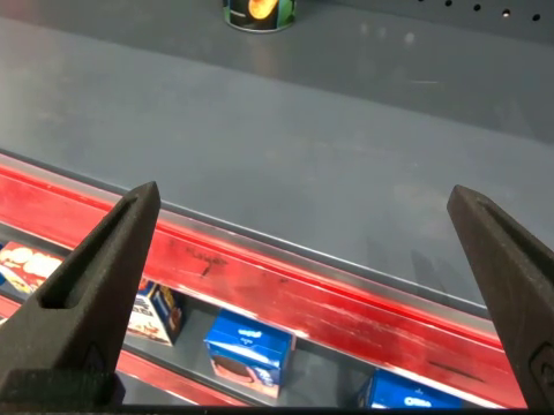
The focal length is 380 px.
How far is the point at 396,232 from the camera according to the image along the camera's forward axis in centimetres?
19.0

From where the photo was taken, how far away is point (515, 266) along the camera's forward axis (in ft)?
0.29

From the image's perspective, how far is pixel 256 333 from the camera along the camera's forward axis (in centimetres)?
42.7

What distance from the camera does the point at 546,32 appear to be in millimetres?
347

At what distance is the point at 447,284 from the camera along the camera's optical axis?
0.17 m

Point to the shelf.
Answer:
[375,127]

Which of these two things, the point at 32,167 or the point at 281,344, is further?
the point at 281,344

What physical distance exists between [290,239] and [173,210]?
0.06 meters

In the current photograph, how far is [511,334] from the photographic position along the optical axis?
0.09 metres

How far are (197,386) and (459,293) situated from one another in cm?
43.8

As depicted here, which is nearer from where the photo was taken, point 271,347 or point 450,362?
point 450,362

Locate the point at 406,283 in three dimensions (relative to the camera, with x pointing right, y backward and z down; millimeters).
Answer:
(59, -172, 34)

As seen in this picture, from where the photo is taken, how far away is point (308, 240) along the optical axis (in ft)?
0.61

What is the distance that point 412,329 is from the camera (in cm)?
16.9

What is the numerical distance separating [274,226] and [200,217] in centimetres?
3.8

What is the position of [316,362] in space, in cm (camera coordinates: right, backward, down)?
(5.4, -52.6, 21.5)

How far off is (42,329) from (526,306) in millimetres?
100
